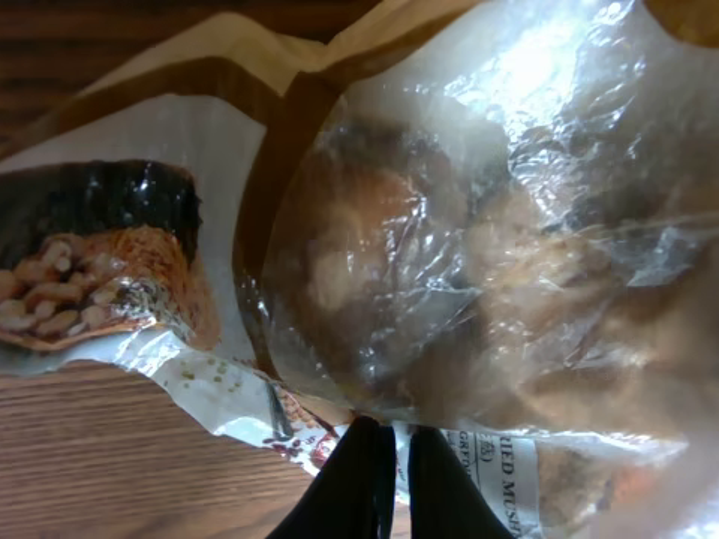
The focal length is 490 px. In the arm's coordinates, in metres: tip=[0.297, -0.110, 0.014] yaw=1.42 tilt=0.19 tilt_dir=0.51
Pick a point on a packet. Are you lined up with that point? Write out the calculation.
Packet: pixel (483, 222)
Where the gripper would land: (392, 442)
Error right in the image ≈ 0.018 m
Error up in the image ≈ 0.039 m
Image right, in the arm's axes = (cos(yaw), sin(yaw)) = (cos(1.42), sin(1.42)) = (0.150, 0.989)
Image up, in the arm's axes = (-sin(yaw), cos(yaw)) = (-0.989, 0.150)
Move = error right × image right + error up × image up = 0.018 × (0.150, 0.989) + 0.039 × (-0.989, 0.150) = (-0.036, 0.024) m
New position = tip + move = (0.297, -0.110) + (-0.036, 0.024) = (0.261, -0.086) m
Distance to move = √((-0.036)² + 0.024²) = 0.043 m
Lined up (within 0.02 m)? 0.043 ≥ 0.02, so no
